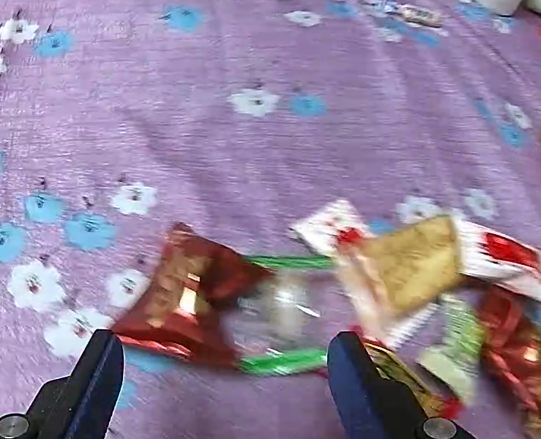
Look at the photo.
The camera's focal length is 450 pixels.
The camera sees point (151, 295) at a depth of 16.3 centimetres.
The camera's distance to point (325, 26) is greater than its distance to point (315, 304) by 10.5 centimetres.
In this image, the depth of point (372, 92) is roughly 28.0 centimetres.
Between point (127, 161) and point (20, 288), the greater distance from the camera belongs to point (127, 161).
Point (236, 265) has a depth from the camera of 17.0 centimetres.
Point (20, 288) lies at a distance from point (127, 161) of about 8.1 centimetres.
